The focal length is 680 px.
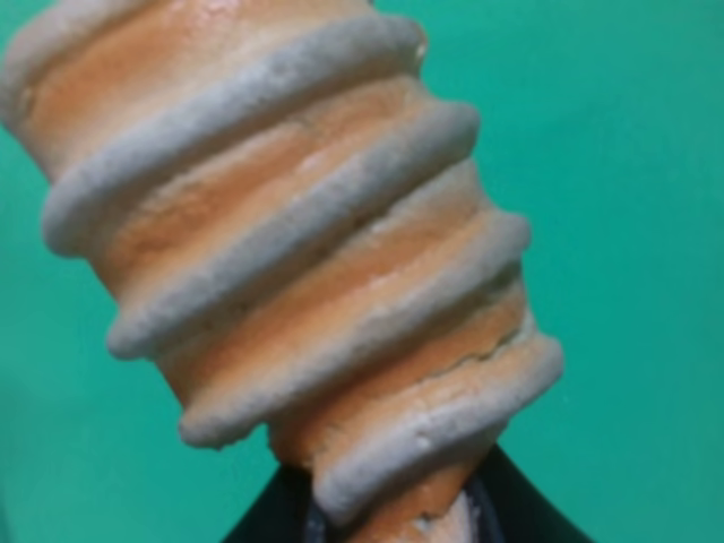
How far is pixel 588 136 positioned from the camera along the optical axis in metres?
0.352

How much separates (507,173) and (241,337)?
11.27 inches

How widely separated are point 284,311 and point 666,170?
32.4 centimetres

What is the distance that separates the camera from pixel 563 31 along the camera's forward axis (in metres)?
0.357

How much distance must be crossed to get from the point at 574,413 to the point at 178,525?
0.193 m

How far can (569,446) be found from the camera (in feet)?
1.086

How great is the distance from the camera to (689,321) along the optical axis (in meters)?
0.344

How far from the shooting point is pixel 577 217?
1.137ft

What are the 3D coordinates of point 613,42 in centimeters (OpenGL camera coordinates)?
(13.2, 12.1, -35.7)

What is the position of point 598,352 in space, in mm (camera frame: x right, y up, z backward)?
(118, -38, -339)

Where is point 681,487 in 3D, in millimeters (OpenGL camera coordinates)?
(155, -101, -331)

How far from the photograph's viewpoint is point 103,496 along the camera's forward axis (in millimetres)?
314

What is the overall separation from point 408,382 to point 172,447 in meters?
0.262

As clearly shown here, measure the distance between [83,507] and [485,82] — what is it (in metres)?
0.283

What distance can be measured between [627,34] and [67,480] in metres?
0.353

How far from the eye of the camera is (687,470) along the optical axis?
332mm

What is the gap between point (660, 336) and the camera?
34.2 centimetres

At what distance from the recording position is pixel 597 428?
33.3 cm
